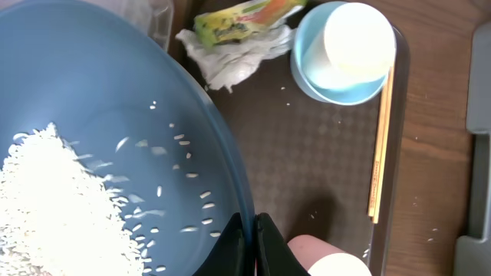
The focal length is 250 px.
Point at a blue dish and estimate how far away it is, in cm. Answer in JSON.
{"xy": [357, 94], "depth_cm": 28.7}
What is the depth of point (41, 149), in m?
0.15
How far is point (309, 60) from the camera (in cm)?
27.2
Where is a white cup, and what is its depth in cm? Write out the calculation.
Pixel: (350, 54)
Edge pixels: (321, 31), (385, 74)
Size in pixels = √((385 − 321)² + (74 − 31)²) = 77 px
Actual size ≈ 7.6 cm
Distance = focal length × actual size ÷ size in pixels = 250 × 7.6 ÷ 77 = 24.7 cm
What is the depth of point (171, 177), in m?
0.13
